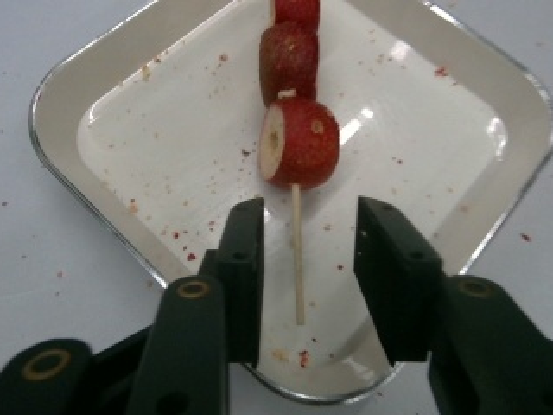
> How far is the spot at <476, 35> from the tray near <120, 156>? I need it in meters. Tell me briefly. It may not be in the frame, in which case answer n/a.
Roughly 0.147 m in a straight line.
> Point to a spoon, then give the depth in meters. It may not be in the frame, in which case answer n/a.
n/a
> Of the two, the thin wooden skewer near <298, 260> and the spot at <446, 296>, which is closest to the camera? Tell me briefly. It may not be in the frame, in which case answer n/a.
The spot at <446, 296> is closer.
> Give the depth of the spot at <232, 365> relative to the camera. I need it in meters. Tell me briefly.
The spot at <232, 365> sits about 0.121 m away.
